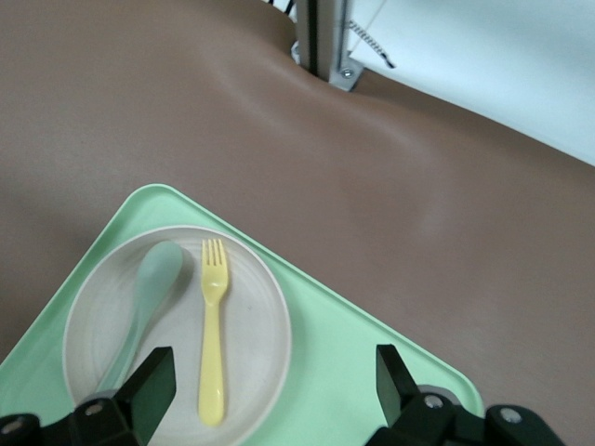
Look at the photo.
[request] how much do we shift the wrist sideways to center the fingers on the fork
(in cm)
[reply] Left: 6.4cm
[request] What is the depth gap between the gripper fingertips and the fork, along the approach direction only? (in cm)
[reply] 15.1cm
